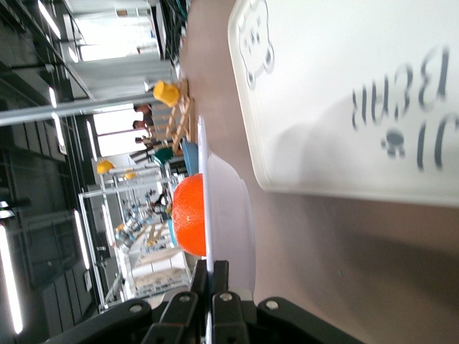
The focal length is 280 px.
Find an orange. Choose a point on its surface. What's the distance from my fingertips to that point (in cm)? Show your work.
Where the fingertips would meet: pixel (212, 274), depth ≈ 16.4 cm
Orange: pixel (188, 195), depth ≈ 22.0 cm
Forward = object depth - fingertip depth = 22.0 - 16.4 = 5.6 cm
Right of the fingertips ≈ -2.3 cm
Down from the fingertips ≈ -4.2 cm
Straight-line distance = √(forward² + right² + down²) = √(5.6² + (-2.3)² + (-4.2)²) = 7.4 cm
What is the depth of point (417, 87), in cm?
16.8
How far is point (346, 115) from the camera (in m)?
0.233
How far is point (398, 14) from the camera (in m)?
0.171
